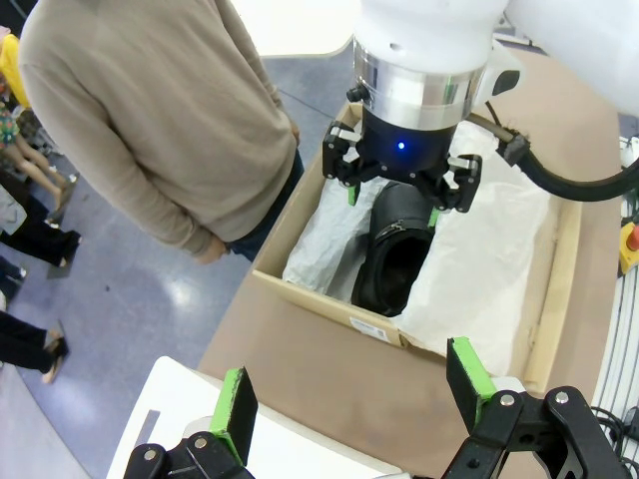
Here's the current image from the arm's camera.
How far is the person at pixel (x=161, y=111) from the spot at pixel (x=317, y=183) in centimetres? roughly 27.5 centimetres
the person at pixel (x=161, y=111) or the spot at pixel (x=255, y=280) nearer to camera the person at pixel (x=161, y=111)
How distant is the spot at pixel (x=510, y=346) from the spot at pixel (x=367, y=379) in centimetres? roughly 20.8 centimetres
